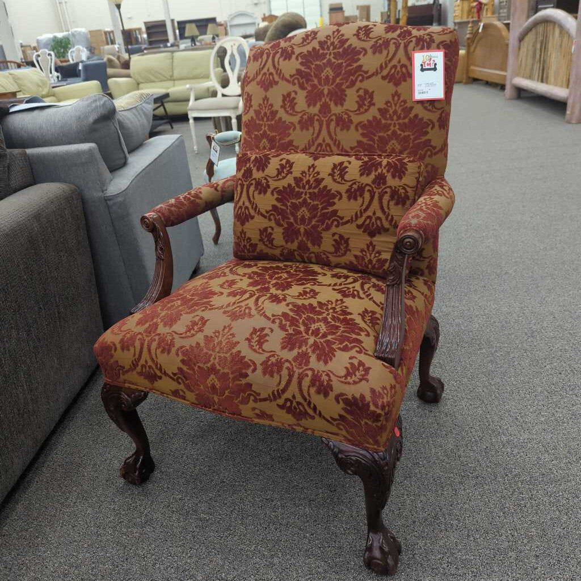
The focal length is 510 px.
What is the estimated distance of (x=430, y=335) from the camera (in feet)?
4.32

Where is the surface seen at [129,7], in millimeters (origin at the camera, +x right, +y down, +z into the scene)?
(-4335, -7637, 13633)

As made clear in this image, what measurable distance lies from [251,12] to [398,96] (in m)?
13.9

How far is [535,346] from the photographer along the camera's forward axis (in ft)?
5.24

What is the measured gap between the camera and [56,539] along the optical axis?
1.12 m

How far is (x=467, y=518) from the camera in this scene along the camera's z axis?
108cm

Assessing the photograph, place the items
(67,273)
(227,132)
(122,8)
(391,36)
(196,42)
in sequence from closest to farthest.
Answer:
(391,36) < (67,273) < (227,132) < (196,42) < (122,8)

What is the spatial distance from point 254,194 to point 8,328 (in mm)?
669

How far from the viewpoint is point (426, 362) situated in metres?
1.37

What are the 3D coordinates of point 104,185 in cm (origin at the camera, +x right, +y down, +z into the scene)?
(-57, -32, 155)

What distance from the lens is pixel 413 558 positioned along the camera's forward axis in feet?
3.31

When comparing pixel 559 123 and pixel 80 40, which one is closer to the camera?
pixel 559 123

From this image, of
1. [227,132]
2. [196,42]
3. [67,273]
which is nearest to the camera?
[67,273]

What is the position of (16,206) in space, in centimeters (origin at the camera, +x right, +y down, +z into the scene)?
(-71, -22, 130)

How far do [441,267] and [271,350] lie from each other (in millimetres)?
1396

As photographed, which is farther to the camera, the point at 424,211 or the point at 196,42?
the point at 196,42

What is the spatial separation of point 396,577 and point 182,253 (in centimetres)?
141

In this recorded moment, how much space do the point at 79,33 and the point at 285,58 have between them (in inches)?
545

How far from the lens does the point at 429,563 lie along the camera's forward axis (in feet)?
3.26

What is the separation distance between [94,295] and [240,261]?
554mm

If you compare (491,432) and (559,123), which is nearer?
(491,432)

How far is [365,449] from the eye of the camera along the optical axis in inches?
35.4

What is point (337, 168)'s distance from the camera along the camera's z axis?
48.1 inches
